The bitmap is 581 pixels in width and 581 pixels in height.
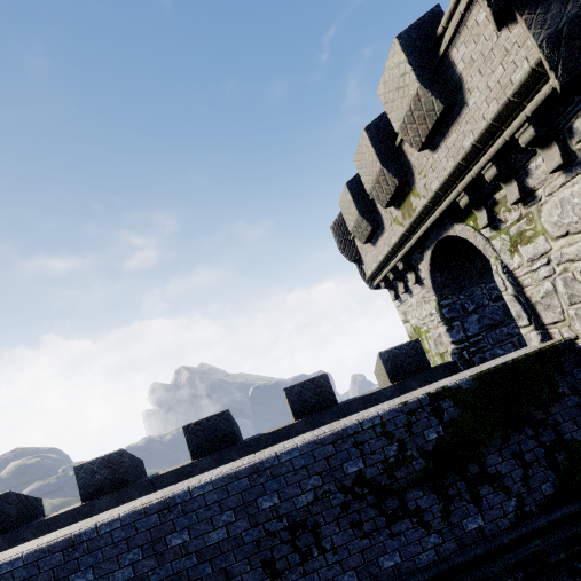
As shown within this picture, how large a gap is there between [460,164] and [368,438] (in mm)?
5615

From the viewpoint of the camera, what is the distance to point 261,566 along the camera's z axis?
17.9 feet

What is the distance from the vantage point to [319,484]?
5.83 metres

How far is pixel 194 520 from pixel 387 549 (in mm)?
3119

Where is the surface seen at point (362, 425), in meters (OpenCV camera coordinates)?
(1.24, 2.33, 6.13)

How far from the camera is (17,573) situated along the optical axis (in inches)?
208

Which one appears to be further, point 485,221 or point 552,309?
point 485,221

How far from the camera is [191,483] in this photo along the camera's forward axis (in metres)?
5.99

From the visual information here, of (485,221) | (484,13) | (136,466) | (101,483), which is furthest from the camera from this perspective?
(136,466)

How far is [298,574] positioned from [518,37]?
8.69 meters

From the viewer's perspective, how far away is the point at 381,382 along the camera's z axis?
1138cm

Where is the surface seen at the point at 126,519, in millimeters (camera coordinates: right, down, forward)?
(-2584, 3634, 5562)

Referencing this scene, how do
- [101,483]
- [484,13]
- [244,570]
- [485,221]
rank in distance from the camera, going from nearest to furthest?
[244,570]
[484,13]
[485,221]
[101,483]

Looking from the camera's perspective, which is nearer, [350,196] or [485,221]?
[485,221]

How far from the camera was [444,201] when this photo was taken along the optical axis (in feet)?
28.3

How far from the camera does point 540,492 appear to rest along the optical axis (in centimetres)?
594

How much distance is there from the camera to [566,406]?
6.37 m

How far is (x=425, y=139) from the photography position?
8.00m

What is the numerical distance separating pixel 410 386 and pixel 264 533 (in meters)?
6.15

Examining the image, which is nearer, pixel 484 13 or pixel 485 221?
pixel 484 13

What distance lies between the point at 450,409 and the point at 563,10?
588cm

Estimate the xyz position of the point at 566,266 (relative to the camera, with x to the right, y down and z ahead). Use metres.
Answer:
(4.80, -0.39, 6.42)

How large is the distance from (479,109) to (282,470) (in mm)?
7077
